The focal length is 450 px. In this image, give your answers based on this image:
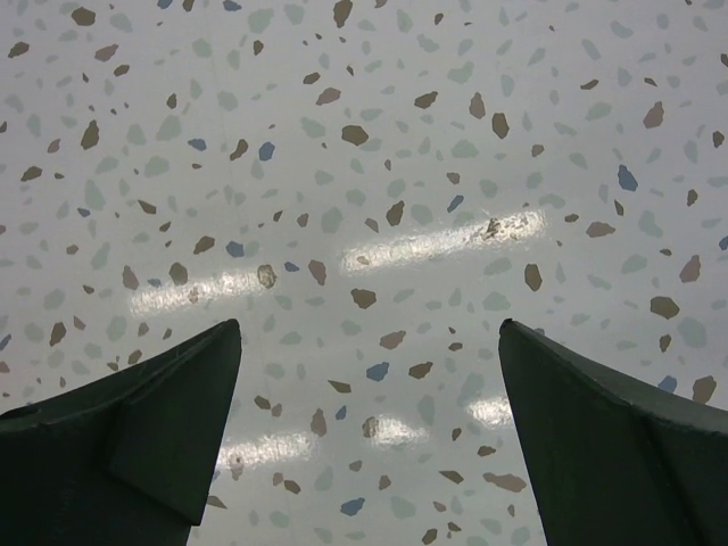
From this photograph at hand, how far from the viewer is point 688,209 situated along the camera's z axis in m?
0.332

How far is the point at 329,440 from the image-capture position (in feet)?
1.110

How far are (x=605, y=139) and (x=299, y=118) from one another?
237 millimetres

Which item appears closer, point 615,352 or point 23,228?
point 615,352

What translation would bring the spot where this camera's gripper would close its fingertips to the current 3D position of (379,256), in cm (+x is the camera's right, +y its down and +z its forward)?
(0.6, -3.6, 19.5)

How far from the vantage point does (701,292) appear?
1.075 feet

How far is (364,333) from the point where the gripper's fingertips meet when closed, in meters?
0.193

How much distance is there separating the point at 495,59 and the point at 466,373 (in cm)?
24.4

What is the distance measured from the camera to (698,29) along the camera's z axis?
339mm

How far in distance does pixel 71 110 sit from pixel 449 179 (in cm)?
31.7

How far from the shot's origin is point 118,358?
13.86 inches

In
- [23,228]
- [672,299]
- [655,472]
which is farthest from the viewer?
[23,228]

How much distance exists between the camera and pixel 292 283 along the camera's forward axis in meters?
0.347

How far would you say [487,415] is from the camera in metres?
0.332

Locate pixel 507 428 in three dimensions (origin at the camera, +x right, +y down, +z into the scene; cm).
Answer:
(10.0, 11.0, 33.1)

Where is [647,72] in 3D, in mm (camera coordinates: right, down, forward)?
(211, -160, 340)

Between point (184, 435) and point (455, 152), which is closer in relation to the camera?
point (184, 435)

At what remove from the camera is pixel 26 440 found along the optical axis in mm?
58

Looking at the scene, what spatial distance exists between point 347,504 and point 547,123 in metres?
0.328

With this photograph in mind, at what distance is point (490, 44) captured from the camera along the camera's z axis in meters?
0.348

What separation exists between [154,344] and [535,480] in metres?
0.317

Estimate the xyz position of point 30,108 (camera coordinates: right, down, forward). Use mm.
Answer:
(-286, -143, 369)

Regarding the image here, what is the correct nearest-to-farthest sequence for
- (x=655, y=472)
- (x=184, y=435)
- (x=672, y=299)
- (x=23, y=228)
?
(x=655, y=472)
(x=184, y=435)
(x=672, y=299)
(x=23, y=228)

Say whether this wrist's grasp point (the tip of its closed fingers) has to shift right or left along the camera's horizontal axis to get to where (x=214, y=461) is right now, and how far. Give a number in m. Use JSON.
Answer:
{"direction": "left", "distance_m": 0.044}

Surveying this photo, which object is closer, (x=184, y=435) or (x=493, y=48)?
(x=184, y=435)

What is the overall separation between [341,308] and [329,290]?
0.056 feet

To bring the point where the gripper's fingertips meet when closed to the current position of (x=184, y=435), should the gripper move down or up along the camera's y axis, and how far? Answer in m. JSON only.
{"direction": "down", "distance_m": 0.019}
